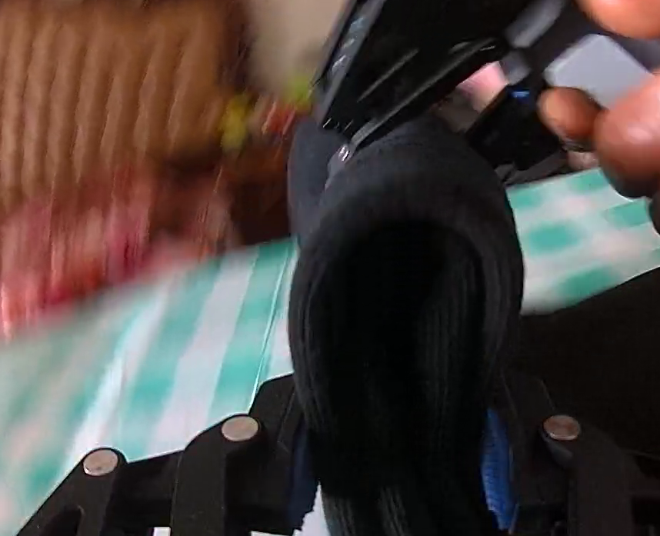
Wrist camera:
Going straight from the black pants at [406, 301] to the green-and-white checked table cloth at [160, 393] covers 41.4 centimeters.
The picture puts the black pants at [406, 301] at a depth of 9.5 centimeters.
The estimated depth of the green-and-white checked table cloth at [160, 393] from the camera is 44.4 centimeters.
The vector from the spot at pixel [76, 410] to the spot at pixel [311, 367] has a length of 49.1 centimeters.
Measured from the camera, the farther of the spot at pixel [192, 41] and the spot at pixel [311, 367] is the spot at pixel [192, 41].
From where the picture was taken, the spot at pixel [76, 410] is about 46.3 centimeters away.
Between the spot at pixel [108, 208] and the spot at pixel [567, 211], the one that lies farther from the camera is the spot at pixel [108, 208].
